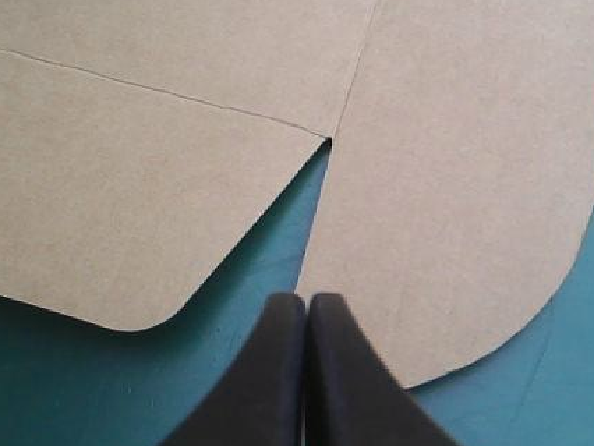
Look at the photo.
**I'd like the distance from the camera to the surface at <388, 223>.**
The surface at <388, 223> sits about 23.2 cm away.

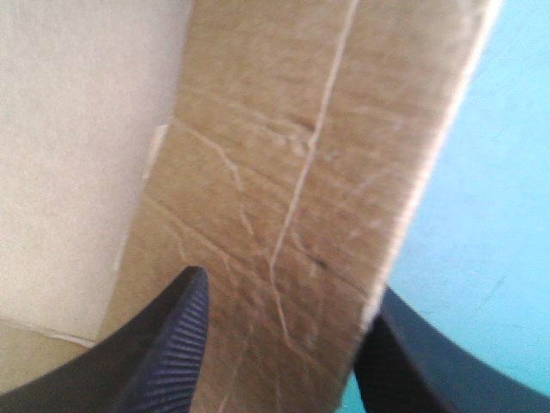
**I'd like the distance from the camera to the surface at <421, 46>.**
The surface at <421, 46> sits about 8.9 cm away.

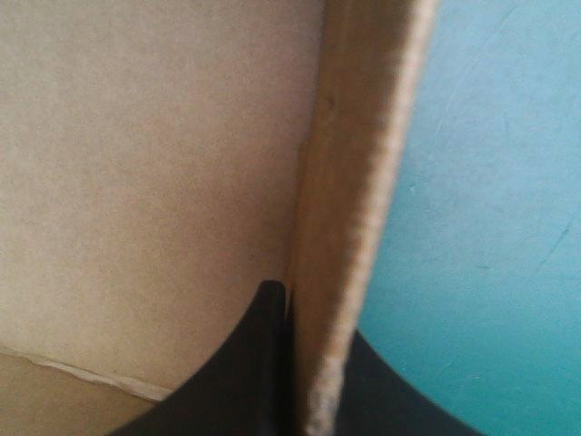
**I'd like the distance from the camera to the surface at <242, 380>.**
The surface at <242, 380> sits about 7.4 cm away.

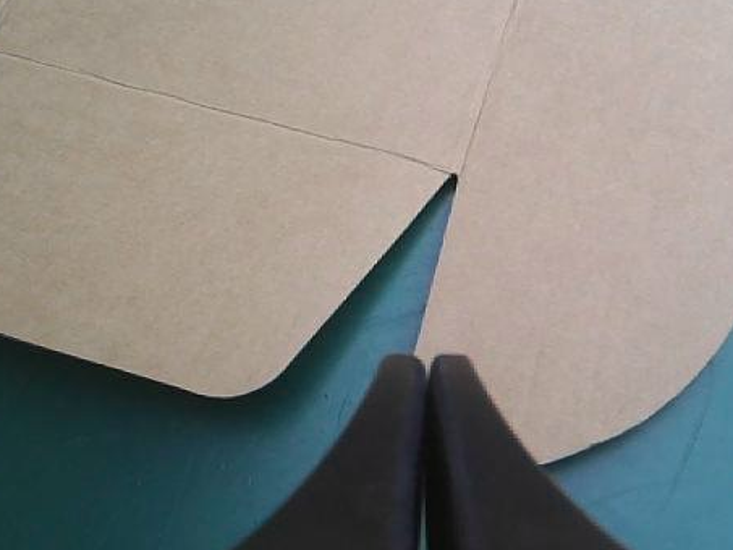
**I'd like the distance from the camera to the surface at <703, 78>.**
The surface at <703, 78> sits about 25.2 cm away.

